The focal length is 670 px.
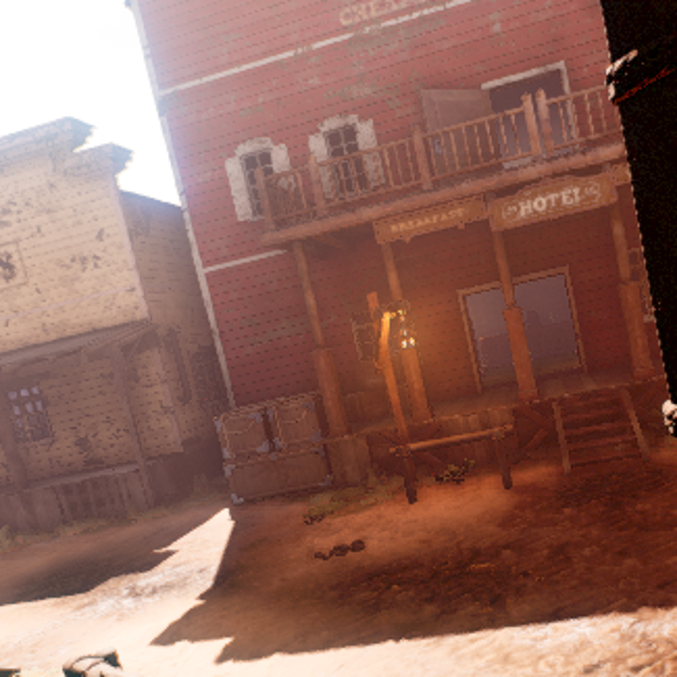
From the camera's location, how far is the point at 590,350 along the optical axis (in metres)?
13.7

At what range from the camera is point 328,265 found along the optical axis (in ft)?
50.6

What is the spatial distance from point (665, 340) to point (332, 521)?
31.0 feet

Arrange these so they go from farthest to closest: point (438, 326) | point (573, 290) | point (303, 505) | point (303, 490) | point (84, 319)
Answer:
point (84, 319) > point (438, 326) > point (573, 290) > point (303, 490) > point (303, 505)

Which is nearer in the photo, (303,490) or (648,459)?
(648,459)

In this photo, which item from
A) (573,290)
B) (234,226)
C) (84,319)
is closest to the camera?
(573,290)

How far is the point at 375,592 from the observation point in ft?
22.2

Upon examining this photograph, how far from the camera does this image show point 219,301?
16.2m

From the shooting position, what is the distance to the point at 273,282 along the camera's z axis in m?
15.8

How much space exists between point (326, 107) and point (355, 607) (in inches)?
459

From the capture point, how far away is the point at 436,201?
37.3ft

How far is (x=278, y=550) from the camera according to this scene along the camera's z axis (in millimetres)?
9285

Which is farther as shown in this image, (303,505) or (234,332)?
(234,332)

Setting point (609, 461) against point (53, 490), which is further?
point (53, 490)

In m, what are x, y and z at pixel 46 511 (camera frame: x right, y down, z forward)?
(-6.33, 3.93, 15.48)

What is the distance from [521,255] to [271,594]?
30.8ft

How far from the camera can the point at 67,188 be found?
17127mm

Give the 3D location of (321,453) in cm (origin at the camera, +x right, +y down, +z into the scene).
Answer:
(-26, 226, 1285)

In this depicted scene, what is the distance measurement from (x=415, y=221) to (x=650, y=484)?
5.84 metres

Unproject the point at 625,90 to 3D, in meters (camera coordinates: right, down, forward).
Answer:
(0.51, -0.43, 1.17)

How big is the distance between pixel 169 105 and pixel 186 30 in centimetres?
162

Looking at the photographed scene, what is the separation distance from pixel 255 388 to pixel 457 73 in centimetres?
821

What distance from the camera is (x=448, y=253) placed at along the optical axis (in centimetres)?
1460
